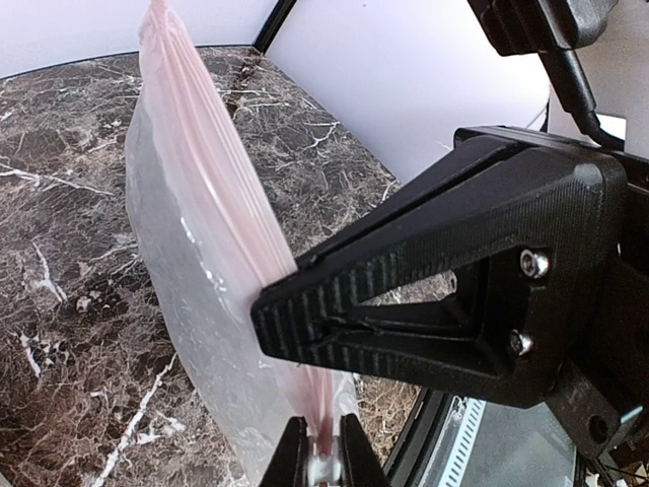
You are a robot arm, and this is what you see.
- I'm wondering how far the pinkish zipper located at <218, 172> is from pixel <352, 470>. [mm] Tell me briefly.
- Just about 77 millimeters.
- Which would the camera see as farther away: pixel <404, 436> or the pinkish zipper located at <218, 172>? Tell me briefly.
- pixel <404, 436>
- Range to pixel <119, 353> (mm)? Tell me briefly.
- Somewhere near 259 millimeters.
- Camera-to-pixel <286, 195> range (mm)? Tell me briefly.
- Roughly 491 millimeters.
